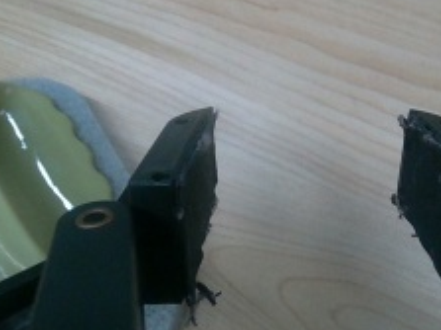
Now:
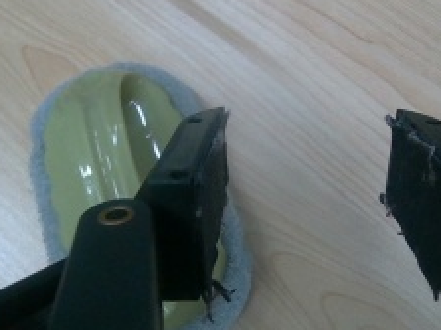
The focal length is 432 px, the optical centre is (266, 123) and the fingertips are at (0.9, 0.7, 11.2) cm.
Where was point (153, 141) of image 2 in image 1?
[33, 149]
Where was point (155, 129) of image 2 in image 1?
[35, 136]
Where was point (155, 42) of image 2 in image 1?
[42, 61]
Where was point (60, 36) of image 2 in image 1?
out of view
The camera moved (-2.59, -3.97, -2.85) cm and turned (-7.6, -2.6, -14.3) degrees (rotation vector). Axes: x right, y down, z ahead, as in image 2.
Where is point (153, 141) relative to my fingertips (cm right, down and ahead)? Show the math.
Match in image 1: (33, 149)
Lens distortion: small
With the camera's turn undone = (33, 149) rotated by (7.6, 2.6, 14.3) degrees = (63, 37)
Shift in y = 37 - 141 = -104 px
Pixels from centre = 37 - 123 = -86 px
Depth = (focal length · move down - pixels from centre · move ahead) / shift = (432 · (-3.97) - (-86) · (-2.85)) / (-104) = (-1715.04 - 245.1) / (-104) = -1960.14 / (-104) = 18.8 cm
Right of the camera = (x - centre x) · depth / focal length = (153 - 266) · 18.8 / 432 = -4.9 cm
Down from the camera = (y - centre y) · depth / focal length = (141 - 123) · 18.8 / 432 = 0.8 cm
From the fingertips = (right, down, depth) - fingertips = (-4.9, 0.8, 18.8) - (0.9, 0.7, 11.2) = (-5.8, 0.1, 7.6) cm
Between the fingers? no
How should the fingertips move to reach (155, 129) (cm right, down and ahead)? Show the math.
Match in image 1: (35, 136)
Lens distortion: small
With the camera's turn undone = (35, 136) rotated by (7.6, 2.6, 14.3) degrees = (68, 25)
Shift in y = 25 - 129 = -104 px
Pixels from centre = 25 - 123 = -98 px
Depth = (focal length · move down - pixels from centre · move ahead) / shift = (432 · (-3.97) - (-98) · (-2.85)) / (-104) = (-1715.04 - 279.3) / (-104) = -1994.34 / (-104) = 19.2 cm
Right of the camera = (x - centre x) · depth / focal length = (155 - 266) · 19.2 / 432 = -4.9 cm
Down from the camera = (y - centre y) · depth / focal length = (129 - 123) · 19.2 / 432 = 0.3 cm
From the fingertips = (right, down, depth) - fingertips = (-4.9, 0.3, 19.2) - (0.9, 0.7, 11.2) = (-5.8, -0.4, 8.0) cm
Between the fingers? no
